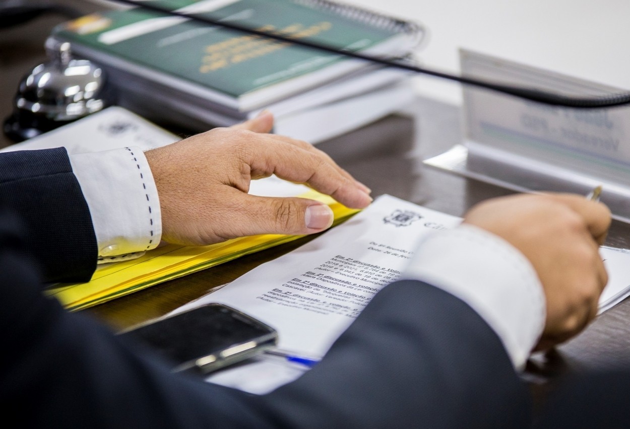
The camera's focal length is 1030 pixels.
Say which is nearer to the lens: pixel <478, 236> or the white printed document at <333, 274>. pixel <478, 236>
how far away is the white shirt cuff at <486, 283> from the camera in this shot
[m] Just the number. 0.588
how much deeper in the frame is the yellow paper at <170, 264> than pixel <338, 365>
[m] Just the number. 0.217
What's the depth to the blue and white pen at <294, 358>, in m? Just the number. 0.660
Compute the depth of the black smartphone at <205, 338> in camera coordinates. [m] Just the number. 0.657
